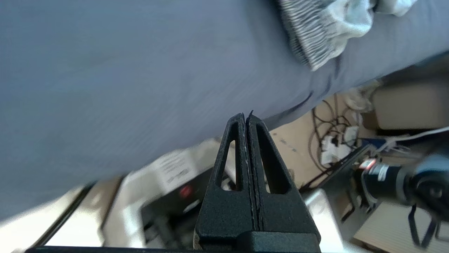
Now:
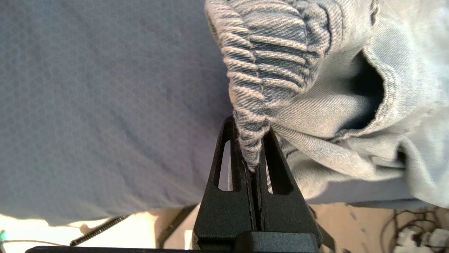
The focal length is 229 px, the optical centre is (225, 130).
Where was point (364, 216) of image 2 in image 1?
[292, 139]
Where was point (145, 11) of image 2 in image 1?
out of view
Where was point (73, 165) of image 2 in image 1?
out of view
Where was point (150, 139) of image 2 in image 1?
out of view
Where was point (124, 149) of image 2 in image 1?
out of view
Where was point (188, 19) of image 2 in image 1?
out of view
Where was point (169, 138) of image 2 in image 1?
out of view
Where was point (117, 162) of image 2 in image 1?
out of view
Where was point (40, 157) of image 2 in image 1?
out of view
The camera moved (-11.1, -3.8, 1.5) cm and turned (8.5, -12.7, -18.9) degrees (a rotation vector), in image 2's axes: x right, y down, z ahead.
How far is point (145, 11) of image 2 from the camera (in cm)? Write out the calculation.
In image 1: out of view, so can't triangulate
Depth by eye ≈ 22.9 cm
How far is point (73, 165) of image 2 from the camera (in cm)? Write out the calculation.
In image 1: out of view, so can't triangulate
Depth by eye ≈ 22.8 cm
